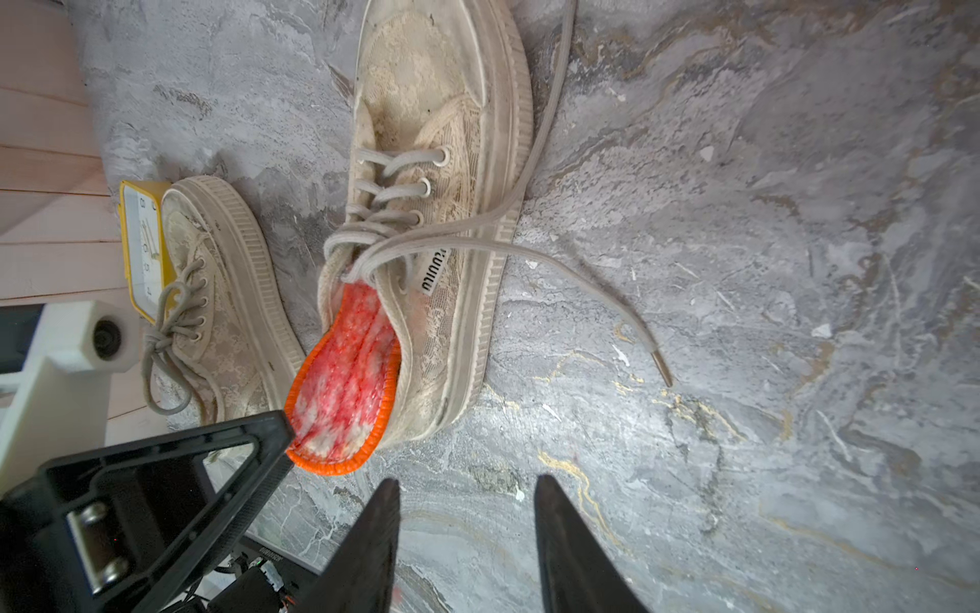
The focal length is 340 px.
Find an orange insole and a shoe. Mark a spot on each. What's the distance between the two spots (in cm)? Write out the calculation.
Orange insole: at (342, 392), depth ≈ 17.3 cm
Shoe: at (222, 346), depth ≈ 28.6 cm
Difference across the image ≈ 14.2 cm
Depth difference = 28.6 - 17.3 = 11.3 cm
Total distance = √(difference across the image² + depth difference²) = √(14.2² + 11.3²) = 18.1 cm
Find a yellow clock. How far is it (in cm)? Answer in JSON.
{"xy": [151, 273], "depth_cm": 38.8}
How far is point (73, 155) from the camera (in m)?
0.489
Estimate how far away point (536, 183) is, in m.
0.198
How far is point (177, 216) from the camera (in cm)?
30.9
